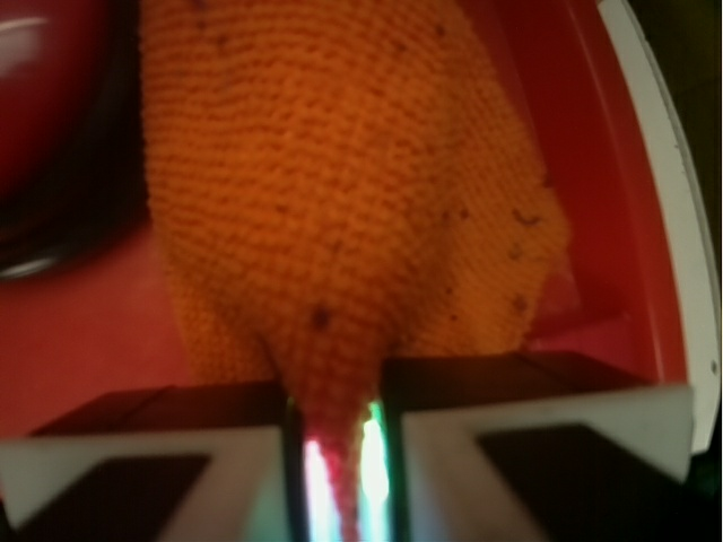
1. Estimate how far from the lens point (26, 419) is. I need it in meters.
0.085
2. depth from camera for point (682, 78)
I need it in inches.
4.5
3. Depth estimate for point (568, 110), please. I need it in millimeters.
93
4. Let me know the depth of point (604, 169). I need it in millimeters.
90
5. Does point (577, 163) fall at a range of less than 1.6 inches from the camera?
no
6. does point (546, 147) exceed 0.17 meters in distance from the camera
no
